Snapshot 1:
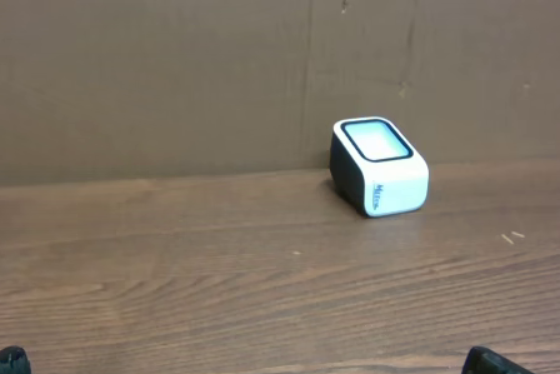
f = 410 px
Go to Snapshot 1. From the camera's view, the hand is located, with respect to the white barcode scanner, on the left.
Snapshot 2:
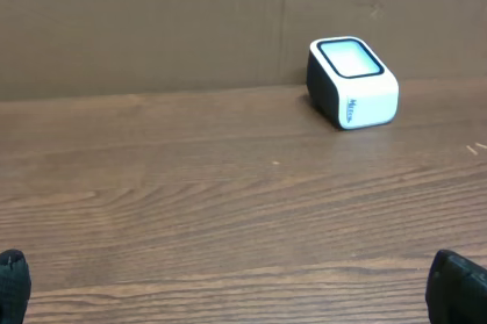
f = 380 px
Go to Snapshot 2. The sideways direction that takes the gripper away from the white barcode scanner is left.
